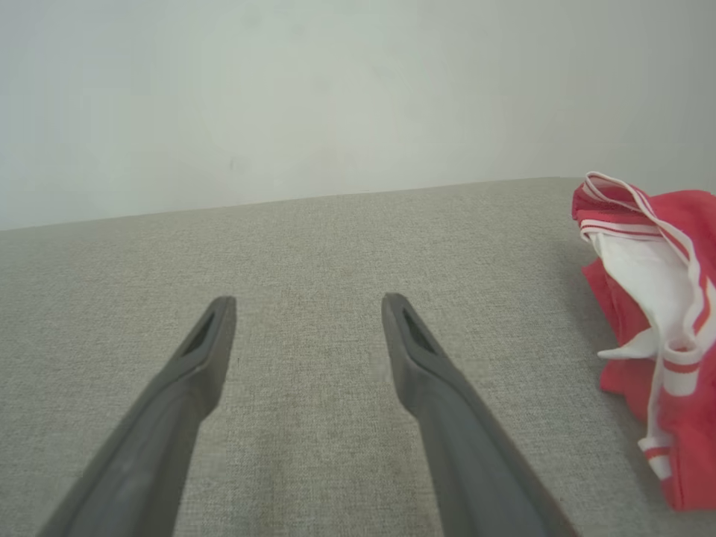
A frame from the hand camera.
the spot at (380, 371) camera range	194 mm.
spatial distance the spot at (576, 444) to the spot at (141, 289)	281 mm.
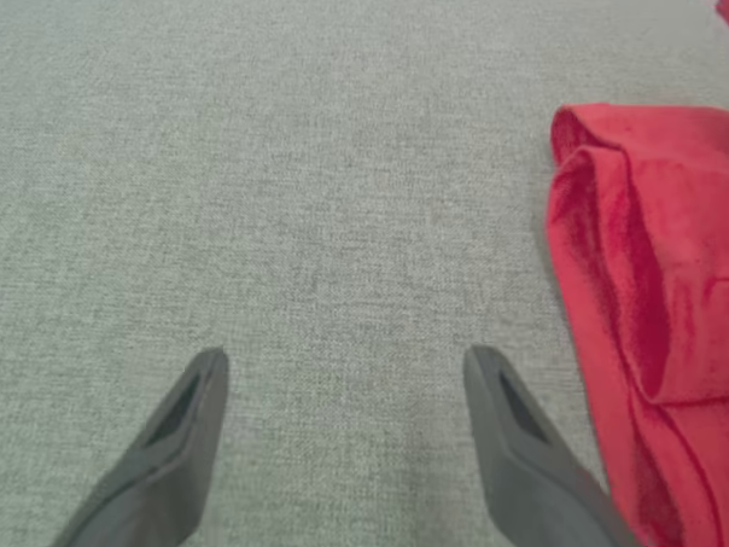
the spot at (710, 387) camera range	141 mm.
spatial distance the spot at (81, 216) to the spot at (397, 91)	131 mm.
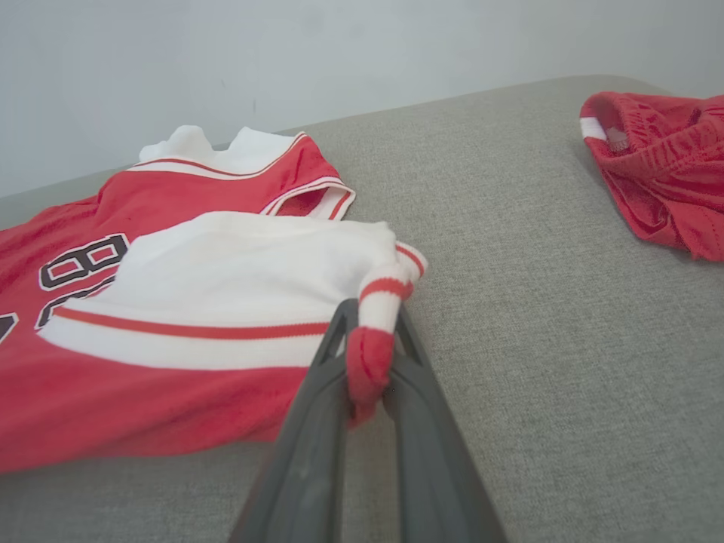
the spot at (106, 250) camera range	235 mm.
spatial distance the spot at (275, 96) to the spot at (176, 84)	146 mm.
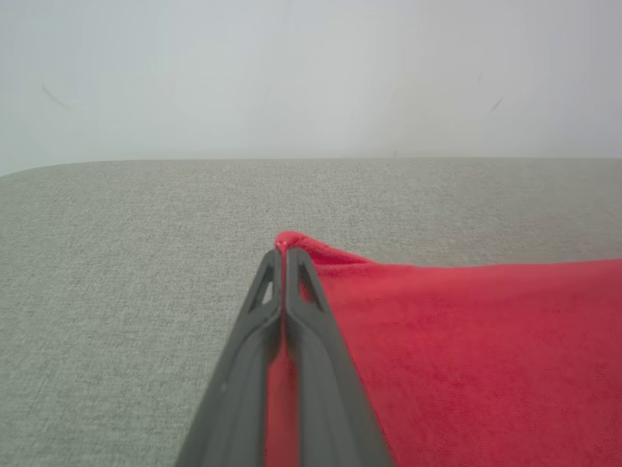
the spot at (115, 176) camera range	296 mm.
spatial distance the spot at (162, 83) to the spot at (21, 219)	273 mm.
